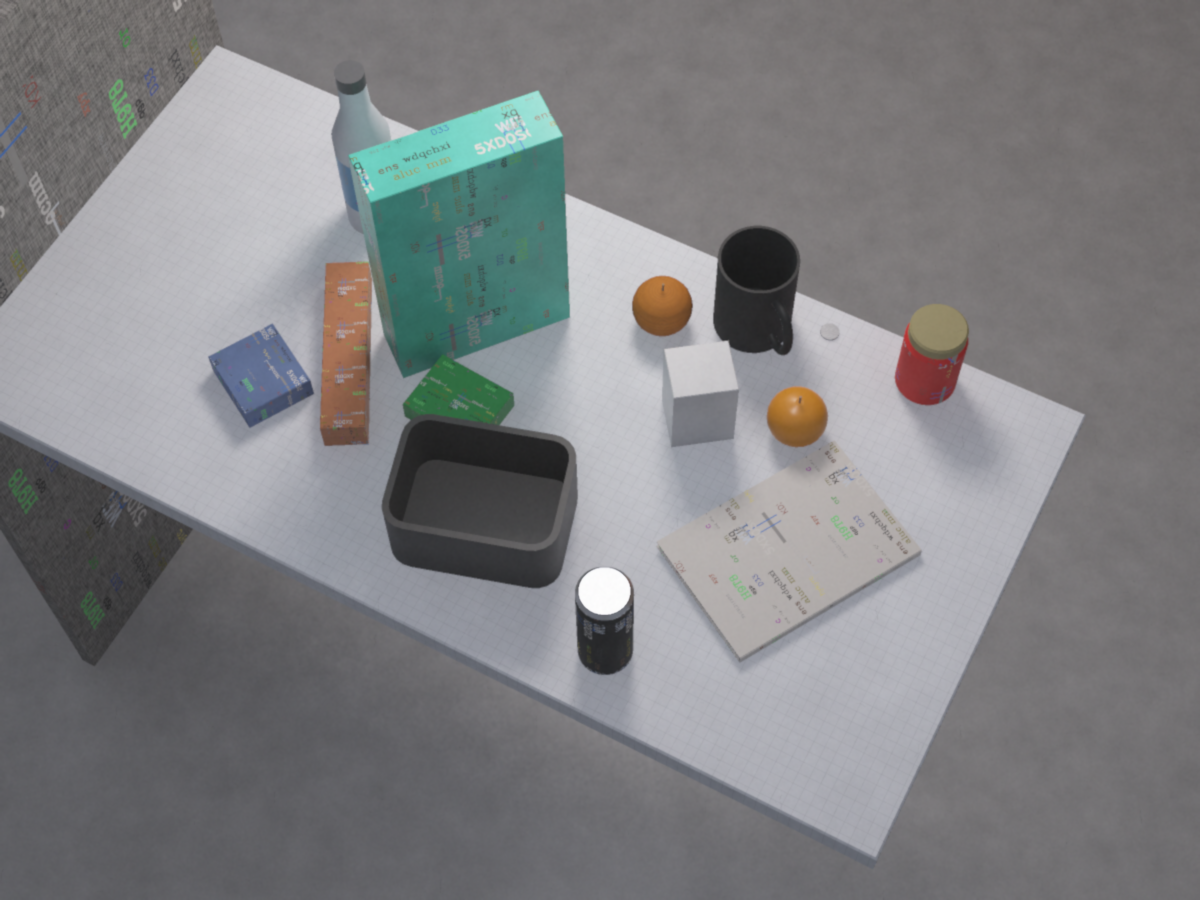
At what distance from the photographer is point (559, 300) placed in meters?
1.936

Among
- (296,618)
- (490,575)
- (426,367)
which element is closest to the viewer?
(490,575)

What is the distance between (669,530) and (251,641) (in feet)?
3.022

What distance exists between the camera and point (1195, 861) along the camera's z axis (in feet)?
7.889

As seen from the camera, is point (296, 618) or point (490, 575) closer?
point (490, 575)

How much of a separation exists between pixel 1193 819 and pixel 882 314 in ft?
2.819

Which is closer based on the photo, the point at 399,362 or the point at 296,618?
the point at 399,362

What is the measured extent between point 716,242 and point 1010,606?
0.728m

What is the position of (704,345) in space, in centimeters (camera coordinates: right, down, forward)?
(10.3, -10.3, 183.9)

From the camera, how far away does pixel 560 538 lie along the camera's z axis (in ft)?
5.810

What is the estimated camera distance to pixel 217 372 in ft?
6.279

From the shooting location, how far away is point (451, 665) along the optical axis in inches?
100.26

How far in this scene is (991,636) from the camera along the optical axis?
2.561 m

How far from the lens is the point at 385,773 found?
97.31 inches

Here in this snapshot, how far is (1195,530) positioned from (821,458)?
988 mm

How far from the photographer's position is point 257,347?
192.3 centimetres

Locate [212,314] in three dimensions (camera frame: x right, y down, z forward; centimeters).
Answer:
(-40.9, -14.3, 197.8)
